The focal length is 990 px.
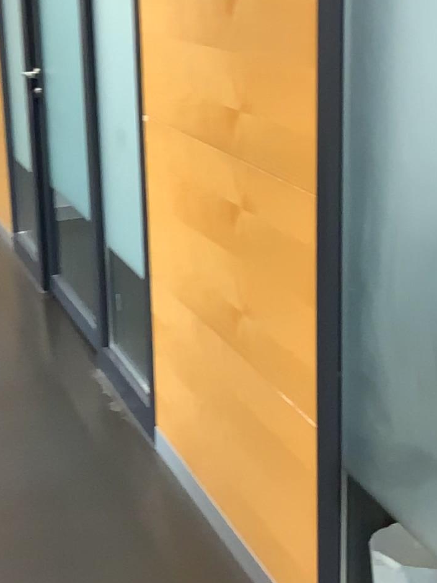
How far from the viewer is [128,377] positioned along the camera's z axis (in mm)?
3520

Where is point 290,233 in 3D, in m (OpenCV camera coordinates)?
(0.16, -0.13, 2.13)

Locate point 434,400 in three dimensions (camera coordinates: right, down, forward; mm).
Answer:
(370, 184, 1736)

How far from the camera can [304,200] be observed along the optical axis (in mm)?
2073

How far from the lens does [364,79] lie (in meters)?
1.82

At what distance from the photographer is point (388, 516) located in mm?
2119

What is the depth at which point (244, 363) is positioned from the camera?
2351 mm

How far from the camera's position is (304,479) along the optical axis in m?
2.30

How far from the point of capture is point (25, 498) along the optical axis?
2.95 meters

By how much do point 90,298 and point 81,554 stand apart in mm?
1325

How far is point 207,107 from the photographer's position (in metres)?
2.39

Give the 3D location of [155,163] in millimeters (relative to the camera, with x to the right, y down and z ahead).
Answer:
(-165, -336, 2587)

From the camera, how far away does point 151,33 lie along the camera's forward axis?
241 centimetres
